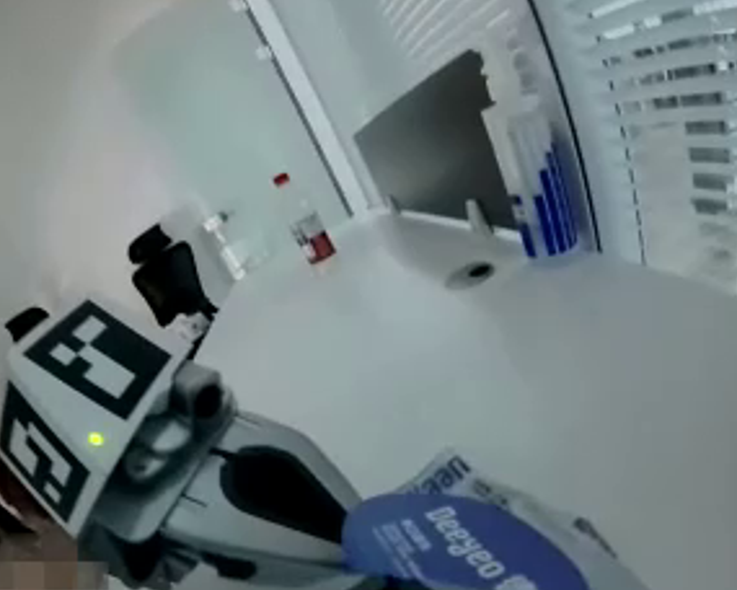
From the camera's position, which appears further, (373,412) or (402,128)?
(402,128)

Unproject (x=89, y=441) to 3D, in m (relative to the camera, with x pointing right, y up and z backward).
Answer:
(-0.105, -0.049, -0.122)

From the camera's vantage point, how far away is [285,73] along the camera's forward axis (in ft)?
6.69

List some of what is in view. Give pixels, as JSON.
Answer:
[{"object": "lid", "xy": [471, 549]}]

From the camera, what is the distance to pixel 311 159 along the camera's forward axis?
87.15 inches

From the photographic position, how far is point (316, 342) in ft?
1.67

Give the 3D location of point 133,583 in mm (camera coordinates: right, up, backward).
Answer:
(-115, -129, -137)

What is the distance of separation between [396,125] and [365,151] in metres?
0.31

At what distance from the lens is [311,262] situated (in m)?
0.76

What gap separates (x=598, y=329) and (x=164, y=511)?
310 mm

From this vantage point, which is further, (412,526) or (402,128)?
(402,128)

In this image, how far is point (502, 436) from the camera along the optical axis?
230 millimetres

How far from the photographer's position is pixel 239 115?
214.1 cm

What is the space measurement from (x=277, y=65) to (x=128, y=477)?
2374 mm

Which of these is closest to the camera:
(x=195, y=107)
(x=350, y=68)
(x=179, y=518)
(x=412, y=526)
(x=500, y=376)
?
(x=412, y=526)

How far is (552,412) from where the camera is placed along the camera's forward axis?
0.747 feet

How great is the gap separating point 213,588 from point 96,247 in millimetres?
2739

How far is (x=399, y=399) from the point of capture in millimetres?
317
